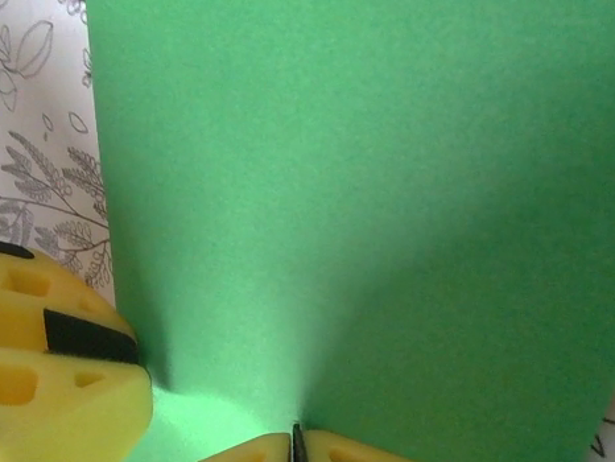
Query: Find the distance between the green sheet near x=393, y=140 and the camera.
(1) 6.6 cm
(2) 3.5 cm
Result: 1
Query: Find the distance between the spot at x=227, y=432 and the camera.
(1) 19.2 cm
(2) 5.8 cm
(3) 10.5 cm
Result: 3
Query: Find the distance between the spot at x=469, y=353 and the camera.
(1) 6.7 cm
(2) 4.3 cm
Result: 1
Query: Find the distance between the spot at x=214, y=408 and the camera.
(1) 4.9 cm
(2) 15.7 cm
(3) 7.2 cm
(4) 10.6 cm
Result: 4
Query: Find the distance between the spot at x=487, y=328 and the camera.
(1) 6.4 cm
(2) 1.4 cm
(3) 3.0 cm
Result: 1
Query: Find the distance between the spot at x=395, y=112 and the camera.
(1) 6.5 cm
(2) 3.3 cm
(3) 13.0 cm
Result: 1
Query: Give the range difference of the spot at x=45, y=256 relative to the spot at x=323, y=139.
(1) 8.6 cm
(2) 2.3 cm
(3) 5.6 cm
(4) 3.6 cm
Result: 3
